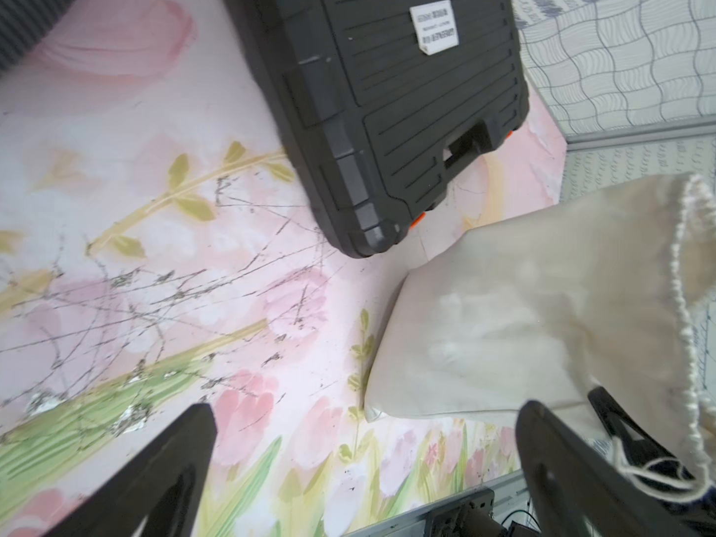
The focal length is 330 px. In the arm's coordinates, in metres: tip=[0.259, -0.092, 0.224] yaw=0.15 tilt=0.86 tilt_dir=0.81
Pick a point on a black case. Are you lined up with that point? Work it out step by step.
Black case: pixel (386, 114)
Where the gripper would land if lowered straight down: (177, 308)
Gap right in the picture ≈ 0.135 m
Gap up in the picture ≈ 0.144 m
Picture right, in the arm's axes = (cos(yaw), sin(yaw)) = (cos(0.15), sin(0.15)) = (0.989, 0.149)
Picture up, in the arm's axes = (-sin(yaw), cos(yaw)) = (-0.149, 0.989)
Move = gap right × picture right + gap up × picture up = 0.135 × (0.989, 0.149) + 0.144 × (-0.149, 0.989) = (0.112, 0.163) m
Goal = tip + move = (0.259, -0.092) + (0.112, 0.163) = (0.371, 0.071) m
Length of the move = √(0.112² + 0.163²) = 0.198 m
Lined up (within 0.02 m)? 0.198 ≥ 0.02, so no
